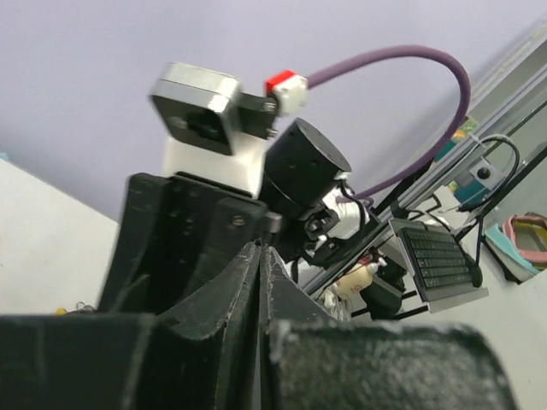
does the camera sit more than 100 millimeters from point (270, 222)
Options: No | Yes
Yes
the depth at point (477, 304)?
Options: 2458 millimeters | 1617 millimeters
2458 millimeters
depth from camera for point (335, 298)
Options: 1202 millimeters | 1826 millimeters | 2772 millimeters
1202 millimeters
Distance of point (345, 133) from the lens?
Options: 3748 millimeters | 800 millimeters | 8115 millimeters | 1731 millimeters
800 millimeters
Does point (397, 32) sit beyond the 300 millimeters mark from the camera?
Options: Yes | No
Yes
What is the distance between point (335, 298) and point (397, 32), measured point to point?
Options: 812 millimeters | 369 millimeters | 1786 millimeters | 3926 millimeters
812 millimeters
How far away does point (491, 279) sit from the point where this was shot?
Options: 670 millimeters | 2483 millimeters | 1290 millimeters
2483 millimeters
